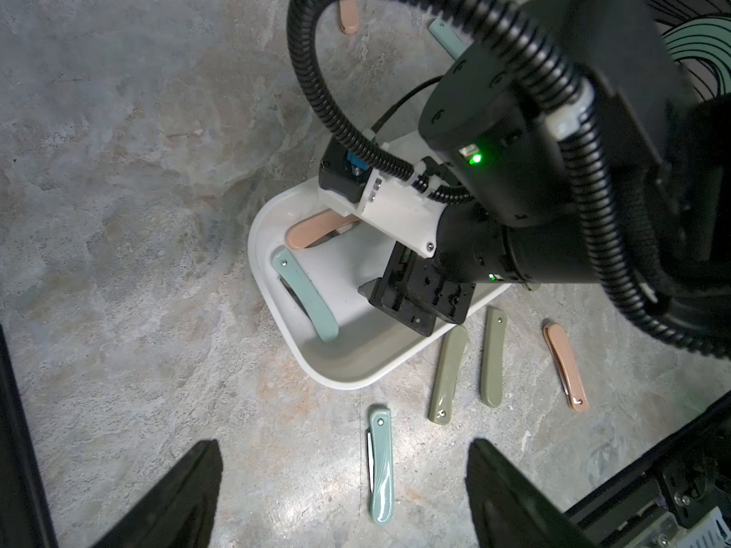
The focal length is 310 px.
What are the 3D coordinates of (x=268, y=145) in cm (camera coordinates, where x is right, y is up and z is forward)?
(-10.4, 12.6, 31.9)

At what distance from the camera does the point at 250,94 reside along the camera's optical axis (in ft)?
1.060

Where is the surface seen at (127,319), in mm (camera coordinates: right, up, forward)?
(-211, -38, 253)

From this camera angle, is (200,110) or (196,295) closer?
(196,295)

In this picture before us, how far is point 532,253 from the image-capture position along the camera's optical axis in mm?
169

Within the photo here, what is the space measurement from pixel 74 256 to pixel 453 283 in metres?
0.321

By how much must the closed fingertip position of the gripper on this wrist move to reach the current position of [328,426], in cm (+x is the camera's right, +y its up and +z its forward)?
(-2.9, -8.6, 19.7)

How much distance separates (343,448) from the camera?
29.2 centimetres

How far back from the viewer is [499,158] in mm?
128

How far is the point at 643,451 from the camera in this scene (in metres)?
0.396

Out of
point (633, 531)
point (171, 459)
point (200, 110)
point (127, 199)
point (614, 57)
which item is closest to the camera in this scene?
point (614, 57)

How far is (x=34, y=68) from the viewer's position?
0.863 feet

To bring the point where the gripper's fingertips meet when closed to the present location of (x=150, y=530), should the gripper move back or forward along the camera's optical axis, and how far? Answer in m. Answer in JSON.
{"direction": "back", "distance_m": 0.036}

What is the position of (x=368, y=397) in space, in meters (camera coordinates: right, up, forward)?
(0.001, -0.116, 0.307)

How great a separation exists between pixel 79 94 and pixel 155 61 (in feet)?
0.251

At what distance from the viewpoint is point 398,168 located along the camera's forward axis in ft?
0.566

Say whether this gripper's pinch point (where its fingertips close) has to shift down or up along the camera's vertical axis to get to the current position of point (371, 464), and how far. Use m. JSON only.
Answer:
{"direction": "down", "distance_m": 0.120}

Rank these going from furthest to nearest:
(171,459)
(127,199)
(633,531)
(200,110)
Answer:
(633,531) > (200,110) > (127,199) > (171,459)

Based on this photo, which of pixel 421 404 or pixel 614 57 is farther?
pixel 421 404

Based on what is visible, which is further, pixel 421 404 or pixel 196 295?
pixel 421 404

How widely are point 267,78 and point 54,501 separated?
409 mm

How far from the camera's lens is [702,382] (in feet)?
1.461

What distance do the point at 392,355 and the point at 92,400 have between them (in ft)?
0.834

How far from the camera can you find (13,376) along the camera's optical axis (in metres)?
0.219

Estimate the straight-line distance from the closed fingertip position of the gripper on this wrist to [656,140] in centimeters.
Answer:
14.0

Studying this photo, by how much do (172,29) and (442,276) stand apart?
36.2 cm

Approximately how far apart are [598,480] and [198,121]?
0.574 m
